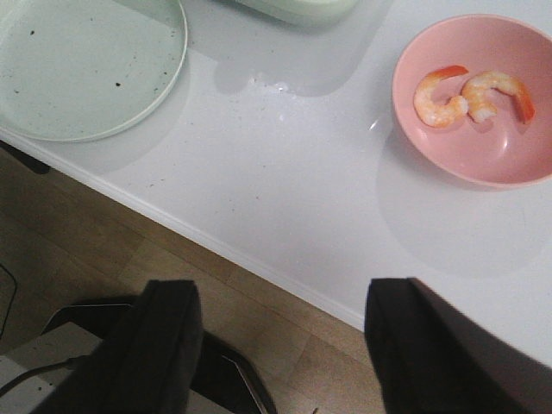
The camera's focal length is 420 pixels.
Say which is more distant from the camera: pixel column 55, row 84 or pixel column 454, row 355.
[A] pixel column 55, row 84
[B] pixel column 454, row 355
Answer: [A] pixel column 55, row 84
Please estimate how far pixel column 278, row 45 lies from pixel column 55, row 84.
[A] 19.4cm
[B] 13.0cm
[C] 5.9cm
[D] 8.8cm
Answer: [A] 19.4cm
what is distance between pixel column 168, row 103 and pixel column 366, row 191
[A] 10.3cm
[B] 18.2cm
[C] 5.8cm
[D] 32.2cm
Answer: [B] 18.2cm
